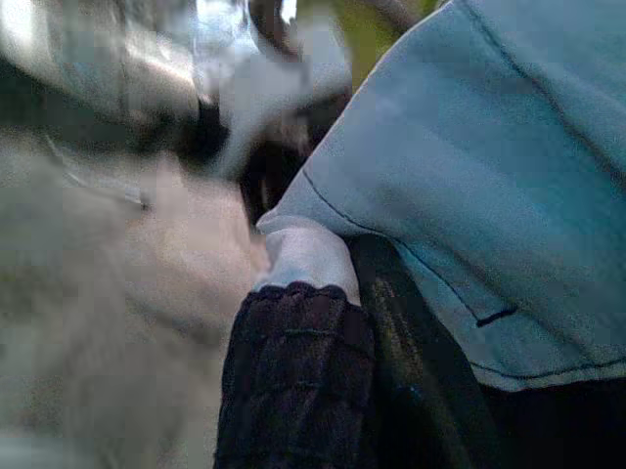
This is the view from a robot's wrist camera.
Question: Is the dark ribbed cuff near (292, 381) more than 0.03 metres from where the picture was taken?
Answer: Yes

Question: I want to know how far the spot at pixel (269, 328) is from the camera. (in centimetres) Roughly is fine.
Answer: 6

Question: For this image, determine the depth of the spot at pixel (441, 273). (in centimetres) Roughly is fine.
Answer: 9

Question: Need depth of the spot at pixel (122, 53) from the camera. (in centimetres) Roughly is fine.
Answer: 15

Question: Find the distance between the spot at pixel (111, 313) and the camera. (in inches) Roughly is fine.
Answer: 35

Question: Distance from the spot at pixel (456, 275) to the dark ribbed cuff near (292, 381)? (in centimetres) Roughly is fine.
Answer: 5

